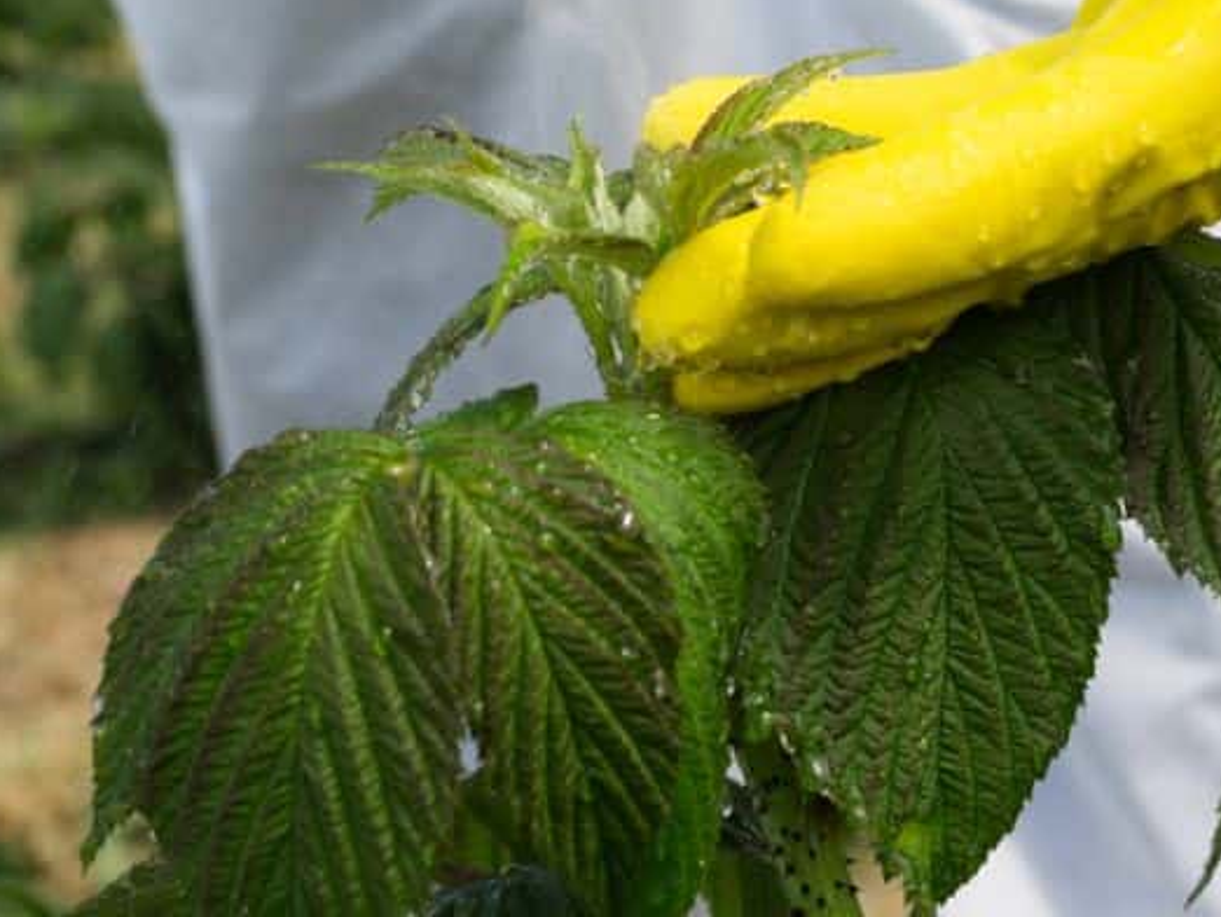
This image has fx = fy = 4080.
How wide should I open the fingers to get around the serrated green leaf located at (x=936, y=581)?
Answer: 7.1 cm
